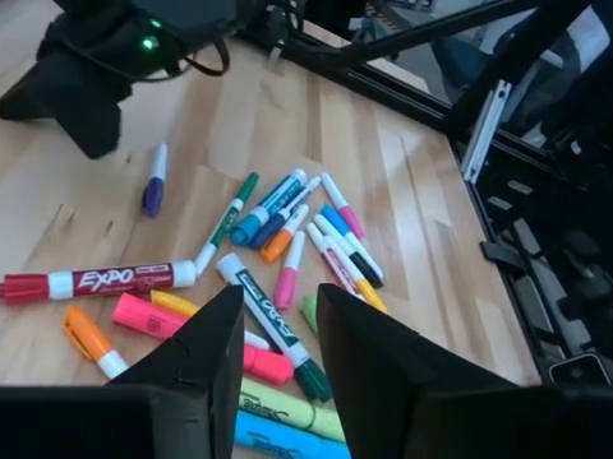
What distance along the pointing axis separates the jaws from the purple marker at (155, 191)?
[A] 72.8 centimeters
[B] 40.3 centimeters
[C] 22.3 centimeters
[D] 12.4 centimeters
=> [C]
For alignment with the purple marker at (155, 191), is a rightward move of the end effector required?
[A] Yes
[B] No
=> [B]
What distance along the pointing axis separates the jaws from the blue marker at (279, 196)?
[A] 5.1 centimeters
[B] 15.4 centimeters
[C] 8.8 centimeters
[D] 26.9 centimeters
=> [D]
For the next grasp on the green marker at (310, 376), shift left or shift right?
[A] right
[B] left
=> [A]
Estimate the distance from the fingertips to the red marker at (23, 288).
[A] 36.9 centimeters
[B] 9.7 centimeters
[C] 18.9 centimeters
=> [C]
What's the camera depth reading for the green marker at (310, 376)?
[A] 58.1 centimeters
[B] 28.0 centimeters
=> [B]
